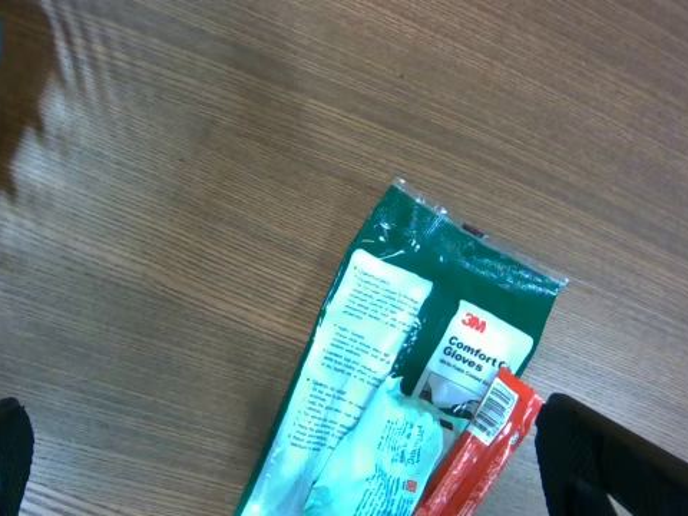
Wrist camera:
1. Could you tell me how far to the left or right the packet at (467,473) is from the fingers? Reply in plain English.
The lateral move that lines the hand up with the packet at (467,473) is 8.9 cm to the right.
